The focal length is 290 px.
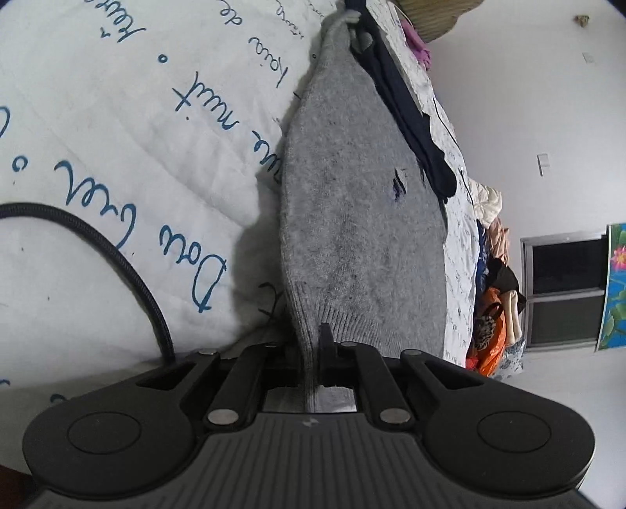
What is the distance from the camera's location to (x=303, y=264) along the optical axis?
14.2cm

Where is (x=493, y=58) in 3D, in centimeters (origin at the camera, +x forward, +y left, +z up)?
(143.2, -135.0, 148.7)

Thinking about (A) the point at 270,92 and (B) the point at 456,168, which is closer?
(A) the point at 270,92

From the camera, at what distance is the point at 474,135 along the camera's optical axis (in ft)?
5.757

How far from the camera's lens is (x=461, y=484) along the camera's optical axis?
1.41 inches

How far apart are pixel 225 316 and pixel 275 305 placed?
0.029 m

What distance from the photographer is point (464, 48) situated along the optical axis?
1511 millimetres

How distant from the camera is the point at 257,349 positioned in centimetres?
9.9

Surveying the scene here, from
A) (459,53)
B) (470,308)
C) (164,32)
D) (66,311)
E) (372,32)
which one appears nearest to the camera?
(66,311)

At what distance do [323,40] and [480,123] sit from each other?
6.912ft

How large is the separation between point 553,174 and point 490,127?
0.617 meters

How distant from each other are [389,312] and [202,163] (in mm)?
183

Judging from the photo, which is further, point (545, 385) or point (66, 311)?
point (545, 385)

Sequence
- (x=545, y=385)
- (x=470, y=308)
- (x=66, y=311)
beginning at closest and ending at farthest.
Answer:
(x=66, y=311)
(x=470, y=308)
(x=545, y=385)

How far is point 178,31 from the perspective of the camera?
8.6 cm

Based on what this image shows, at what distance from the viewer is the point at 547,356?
6.094 feet

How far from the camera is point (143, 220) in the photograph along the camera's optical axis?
0.275 feet

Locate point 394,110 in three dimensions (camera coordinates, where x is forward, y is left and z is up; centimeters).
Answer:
(32.6, -10.8, 19.1)

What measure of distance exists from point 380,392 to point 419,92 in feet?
2.275

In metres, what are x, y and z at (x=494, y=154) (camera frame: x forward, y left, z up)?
(1.733, -1.352, 0.782)

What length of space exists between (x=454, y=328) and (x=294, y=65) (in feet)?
1.878

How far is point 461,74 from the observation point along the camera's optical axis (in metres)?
1.617
